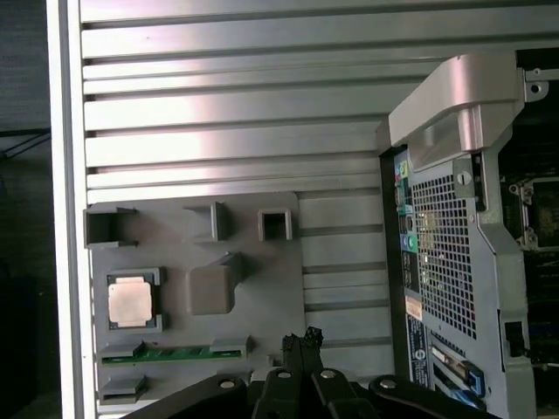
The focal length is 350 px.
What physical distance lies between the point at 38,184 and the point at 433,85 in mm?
1378

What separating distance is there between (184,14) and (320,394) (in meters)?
0.40

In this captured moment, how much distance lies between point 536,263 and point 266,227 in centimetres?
27.5

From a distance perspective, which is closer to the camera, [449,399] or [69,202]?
[449,399]

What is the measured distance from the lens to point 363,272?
1.204ft

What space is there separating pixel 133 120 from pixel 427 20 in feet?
1.10

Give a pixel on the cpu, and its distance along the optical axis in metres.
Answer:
[131, 300], 0.345 metres

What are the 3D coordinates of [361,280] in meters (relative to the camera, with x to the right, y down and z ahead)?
(0.088, 0.070, 0.367)

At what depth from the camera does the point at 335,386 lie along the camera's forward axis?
10.3 centimetres

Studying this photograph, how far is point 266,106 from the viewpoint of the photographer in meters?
0.37

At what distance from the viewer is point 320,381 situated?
4.20 inches

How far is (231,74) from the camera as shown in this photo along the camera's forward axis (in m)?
0.37

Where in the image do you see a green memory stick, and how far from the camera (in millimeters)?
(158, 353), 348 millimeters

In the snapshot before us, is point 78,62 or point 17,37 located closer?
point 78,62

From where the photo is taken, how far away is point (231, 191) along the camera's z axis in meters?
0.37

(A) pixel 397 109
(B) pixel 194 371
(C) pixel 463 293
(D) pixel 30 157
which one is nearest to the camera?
(C) pixel 463 293

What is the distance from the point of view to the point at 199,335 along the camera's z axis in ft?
1.18

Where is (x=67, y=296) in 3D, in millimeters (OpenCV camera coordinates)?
(-225, 88, 366)

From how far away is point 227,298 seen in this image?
0.727 ft
